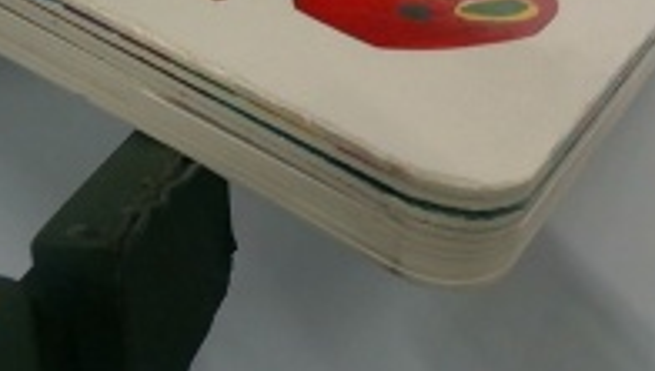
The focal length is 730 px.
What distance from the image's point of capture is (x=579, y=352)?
0.128 m

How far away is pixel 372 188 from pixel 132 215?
0.077 ft

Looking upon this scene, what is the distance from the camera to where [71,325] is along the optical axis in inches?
2.84

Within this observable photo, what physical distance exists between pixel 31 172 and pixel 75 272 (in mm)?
112

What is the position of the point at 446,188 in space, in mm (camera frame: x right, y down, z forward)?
(11, 0, 66)

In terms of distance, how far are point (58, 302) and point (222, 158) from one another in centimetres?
2.1

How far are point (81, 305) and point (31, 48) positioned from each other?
35mm

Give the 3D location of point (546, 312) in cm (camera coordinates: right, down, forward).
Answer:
(4.0, 2.3, 13.2)

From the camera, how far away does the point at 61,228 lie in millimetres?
72

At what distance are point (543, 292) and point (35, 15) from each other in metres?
0.096

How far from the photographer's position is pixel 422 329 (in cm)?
13.6

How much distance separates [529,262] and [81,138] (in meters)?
0.105

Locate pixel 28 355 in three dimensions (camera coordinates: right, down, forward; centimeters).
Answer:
(-2.5, 1.4, 6.5)

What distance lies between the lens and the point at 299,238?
0.150 m

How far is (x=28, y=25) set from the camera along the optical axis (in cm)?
8.7

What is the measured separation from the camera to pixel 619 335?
0.127 metres

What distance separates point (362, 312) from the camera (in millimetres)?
140

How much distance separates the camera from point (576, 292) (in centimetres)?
13.2
